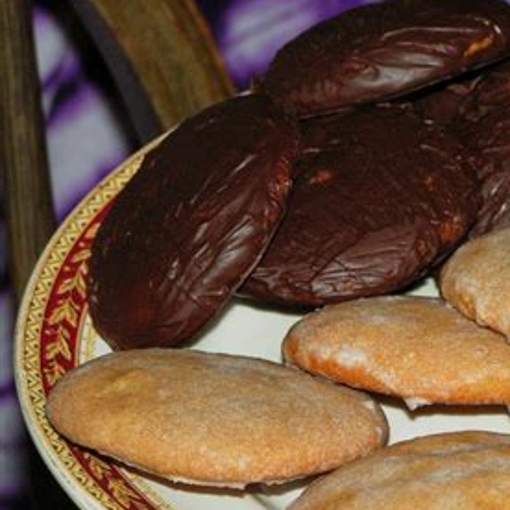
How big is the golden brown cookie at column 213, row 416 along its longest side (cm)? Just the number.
8.2

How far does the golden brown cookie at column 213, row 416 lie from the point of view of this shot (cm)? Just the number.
55.3

